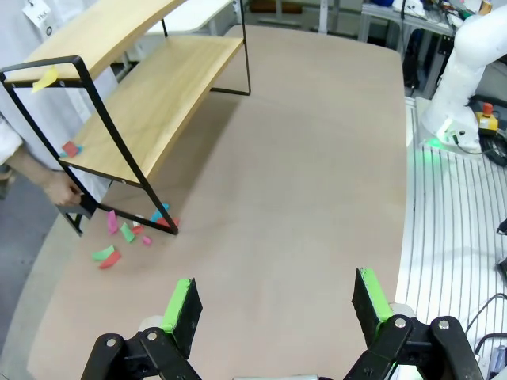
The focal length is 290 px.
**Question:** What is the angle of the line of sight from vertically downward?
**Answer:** 33°

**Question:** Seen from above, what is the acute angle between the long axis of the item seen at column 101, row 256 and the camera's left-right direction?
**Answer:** 25°

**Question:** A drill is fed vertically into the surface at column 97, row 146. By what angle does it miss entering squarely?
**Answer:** 0°

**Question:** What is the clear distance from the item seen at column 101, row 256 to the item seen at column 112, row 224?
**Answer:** 3.0 centimeters

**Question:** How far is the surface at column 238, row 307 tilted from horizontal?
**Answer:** 0°

